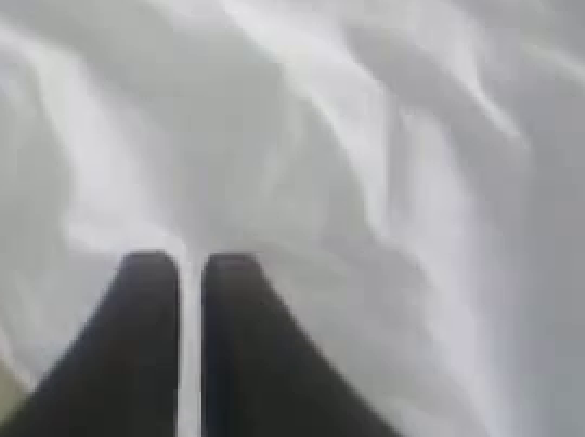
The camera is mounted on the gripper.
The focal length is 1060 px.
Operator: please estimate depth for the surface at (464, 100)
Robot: 0.288 m
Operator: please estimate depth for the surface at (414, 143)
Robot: 0.283 m
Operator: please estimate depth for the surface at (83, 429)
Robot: 0.087 m
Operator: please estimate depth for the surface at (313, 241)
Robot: 0.273 m
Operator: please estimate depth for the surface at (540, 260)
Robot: 0.298 m
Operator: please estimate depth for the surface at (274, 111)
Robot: 0.266 m
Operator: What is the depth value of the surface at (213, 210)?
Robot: 0.265 m
